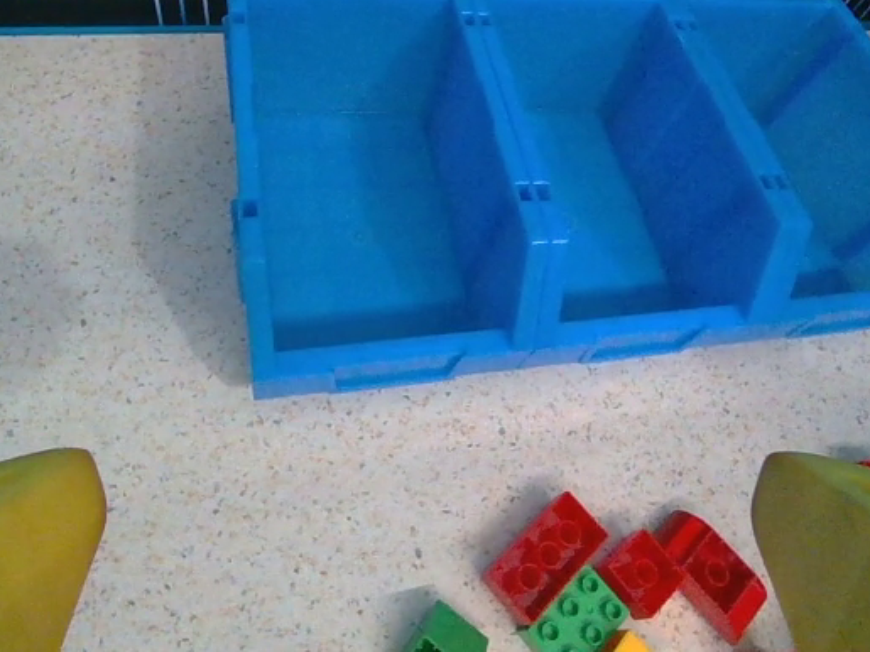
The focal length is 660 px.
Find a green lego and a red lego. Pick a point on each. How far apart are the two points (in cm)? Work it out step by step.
Green lego: pixel (587, 613), depth ≈ 33.1 cm
Red lego: pixel (548, 554), depth ≈ 34.6 cm
Difference in the image plane ≈ 2.9 cm
Depth difference = 34.6 − 33.1 = 1.5 cm
Distance = √(difference in the image plane² + depth difference²) = √(2.9² + 1.5²) = 3.3 cm
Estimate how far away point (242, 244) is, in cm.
30.8
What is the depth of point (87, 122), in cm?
46.0
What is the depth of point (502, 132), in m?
0.37
